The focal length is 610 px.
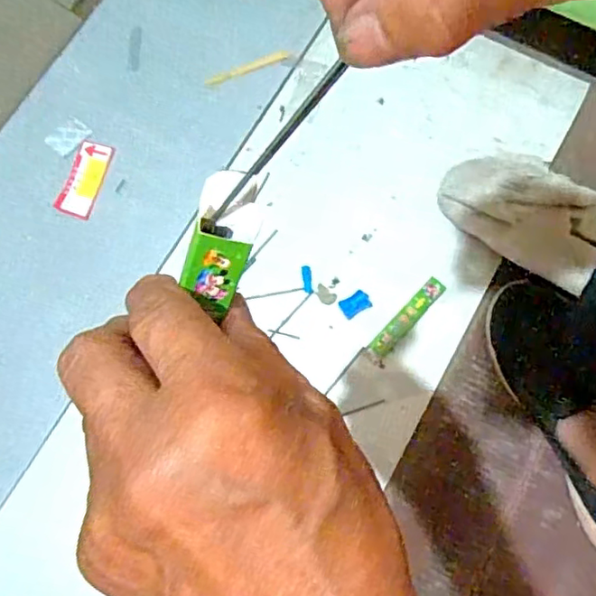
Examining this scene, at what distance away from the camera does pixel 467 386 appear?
23.97 inches

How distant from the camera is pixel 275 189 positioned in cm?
66.4

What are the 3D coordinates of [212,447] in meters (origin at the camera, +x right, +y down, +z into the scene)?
(-0.021, 0.036, 0.146)

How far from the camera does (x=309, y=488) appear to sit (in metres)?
0.152

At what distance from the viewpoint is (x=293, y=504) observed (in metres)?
0.150

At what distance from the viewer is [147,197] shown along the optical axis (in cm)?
68.9

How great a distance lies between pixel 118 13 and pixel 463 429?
0.608m

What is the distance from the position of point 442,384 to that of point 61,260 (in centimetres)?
42.9

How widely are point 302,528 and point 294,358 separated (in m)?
0.463

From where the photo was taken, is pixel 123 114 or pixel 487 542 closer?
pixel 487 542

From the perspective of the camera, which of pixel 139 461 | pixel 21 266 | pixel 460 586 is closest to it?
pixel 139 461

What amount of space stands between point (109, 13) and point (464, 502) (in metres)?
0.667

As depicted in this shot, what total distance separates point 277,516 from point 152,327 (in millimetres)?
62

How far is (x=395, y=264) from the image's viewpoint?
63.6 cm

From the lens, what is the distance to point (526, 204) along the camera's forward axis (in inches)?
23.64

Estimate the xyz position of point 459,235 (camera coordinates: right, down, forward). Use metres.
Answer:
(0.169, -0.066, 0.637)

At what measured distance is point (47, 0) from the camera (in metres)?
0.758

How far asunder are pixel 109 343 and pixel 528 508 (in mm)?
519

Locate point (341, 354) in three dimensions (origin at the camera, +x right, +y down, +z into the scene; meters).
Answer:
(0.044, 0.057, 0.613)

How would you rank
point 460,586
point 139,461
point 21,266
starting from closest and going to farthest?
1. point 139,461
2. point 460,586
3. point 21,266

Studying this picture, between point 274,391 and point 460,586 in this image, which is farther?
point 460,586

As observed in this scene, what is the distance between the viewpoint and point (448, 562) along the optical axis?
568 mm

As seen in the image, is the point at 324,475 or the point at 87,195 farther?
the point at 87,195
